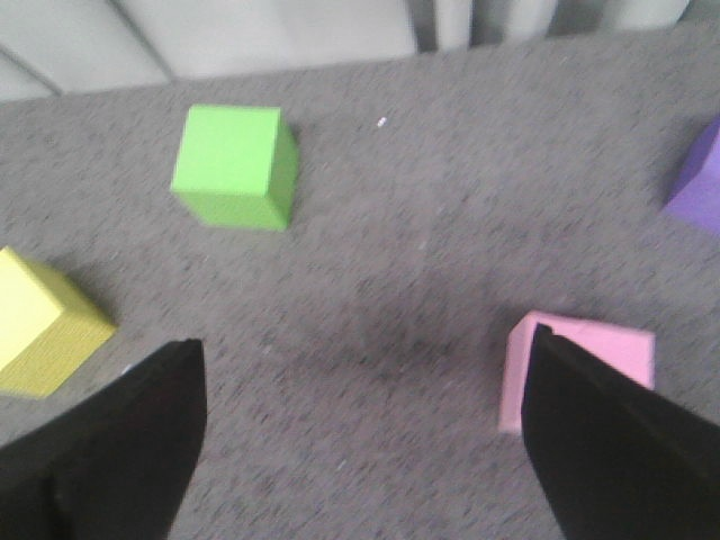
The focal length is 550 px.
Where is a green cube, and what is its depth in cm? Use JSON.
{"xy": [234, 165], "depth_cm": 34.2}
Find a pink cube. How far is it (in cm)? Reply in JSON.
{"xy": [617, 351], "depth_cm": 28.5}
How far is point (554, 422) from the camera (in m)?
0.097
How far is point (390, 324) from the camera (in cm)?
36.1
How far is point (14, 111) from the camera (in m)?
0.446
